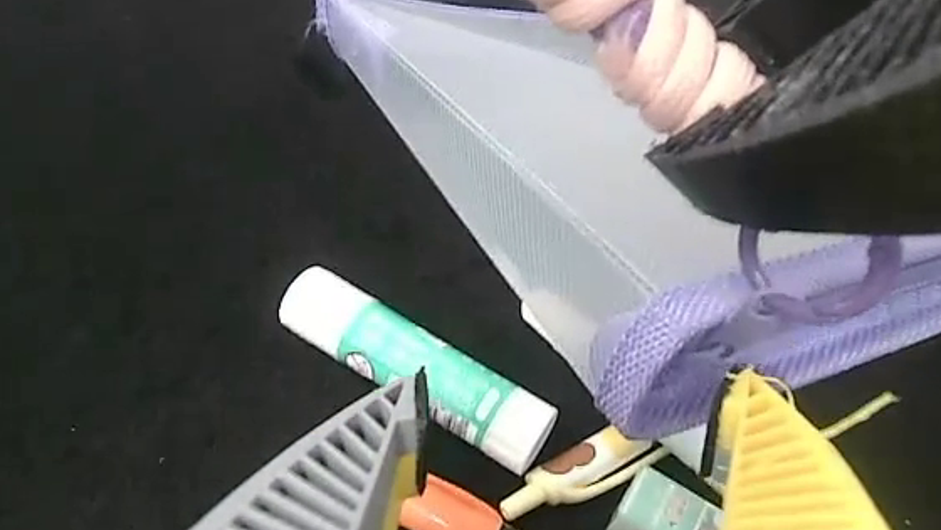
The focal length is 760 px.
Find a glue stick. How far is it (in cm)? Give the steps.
Position in the image: (486, 411)
Endpoints: (288, 291), (541, 444)
Apparent size = √((541 - 288)² + (444 - 291)²) = 296 px
True size ≈ 7.9 cm
Distance = focal length · true size / apparent size = 760 · 7.9 / 296 = 20.3 cm
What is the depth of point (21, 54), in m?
0.292
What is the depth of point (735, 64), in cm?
10.8
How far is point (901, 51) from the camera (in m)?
0.073
